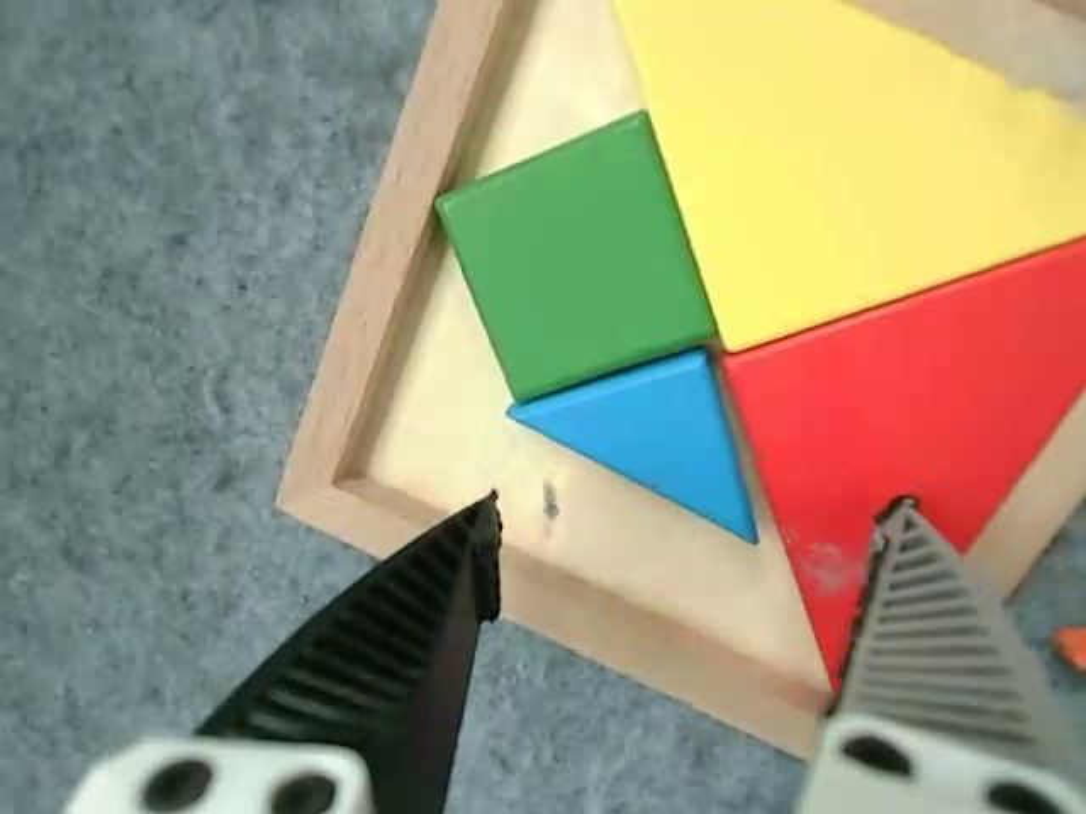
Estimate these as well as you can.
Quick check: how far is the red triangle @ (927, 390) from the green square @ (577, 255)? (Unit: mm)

The real-world distance between the red triangle @ (927, 390) and the green square is approximately 57 mm.

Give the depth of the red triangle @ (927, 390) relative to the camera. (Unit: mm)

By my estimate, the red triangle @ (927, 390) is 117 mm from the camera.

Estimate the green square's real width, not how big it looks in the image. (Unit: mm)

In reality, the green square is 35 mm wide.

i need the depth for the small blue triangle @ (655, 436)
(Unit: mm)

The range from the camera to the small blue triangle @ (655, 436) is 126 mm.

